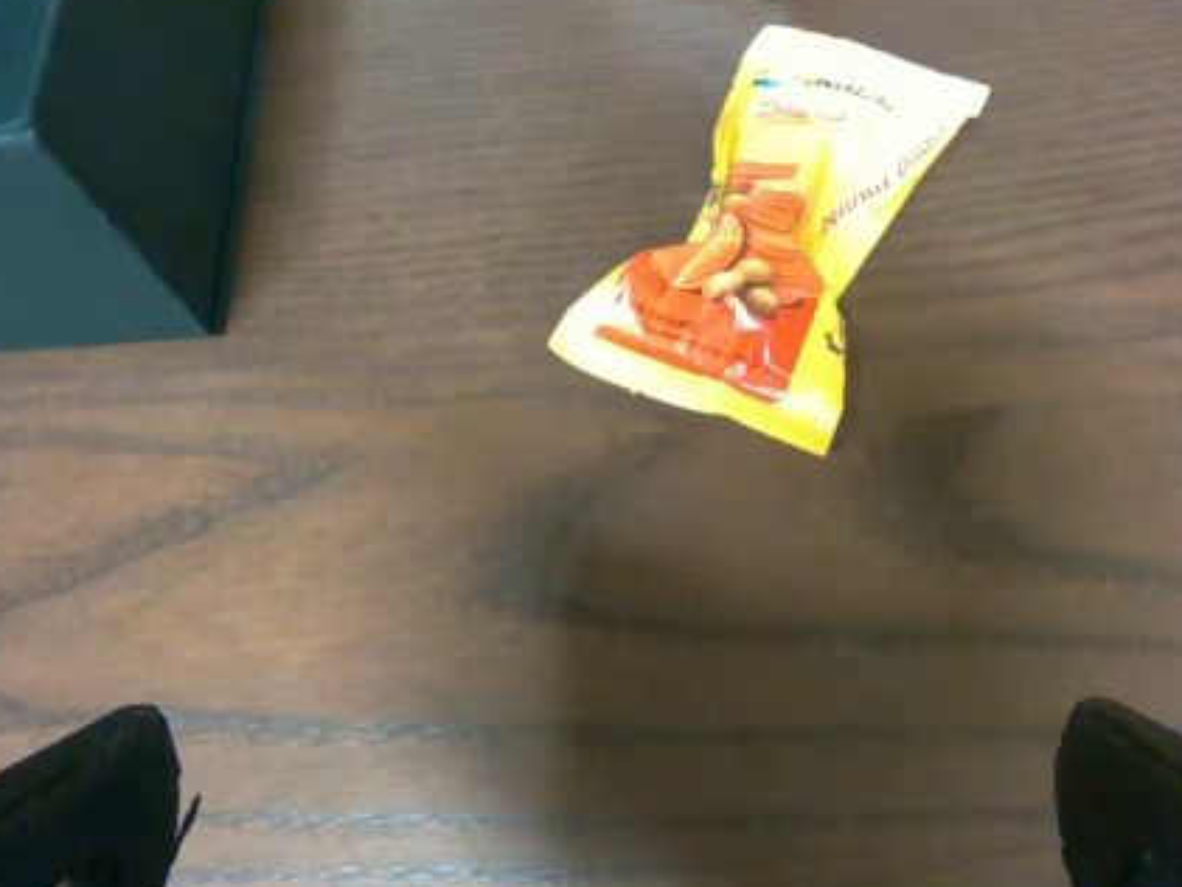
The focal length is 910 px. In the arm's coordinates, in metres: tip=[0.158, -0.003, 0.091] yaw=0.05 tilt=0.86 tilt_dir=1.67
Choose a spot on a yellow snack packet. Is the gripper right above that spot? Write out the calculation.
Yellow snack packet: pixel (708, 321)
Spot straight below the gripper: (628, 813)
Error right in the image ~ 0.018 m
Error up in the image ~ 0.097 m
Image right, in the arm's axes = (cos(yaw), sin(yaw)) = (cos(0.05), sin(0.05)) = (0.999, 0.050)
Image up, in the arm's axes = (-sin(yaw), cos(yaw)) = (-0.050, 0.999)
Move = error right * image right + error up * image up = 0.018 * (0.999, 0.050) + 0.097 * (-0.050, 0.999) = (0.013, 0.098) m
New position = tip + move = (0.158, -0.003) + (0.013, 0.098) = (0.171, 0.095) m
Distance to move = sqrt(0.013**2 + 0.098**2) = 0.099 m
Lined up (within 0.02 m)? 0.099 >= 0.02, so no
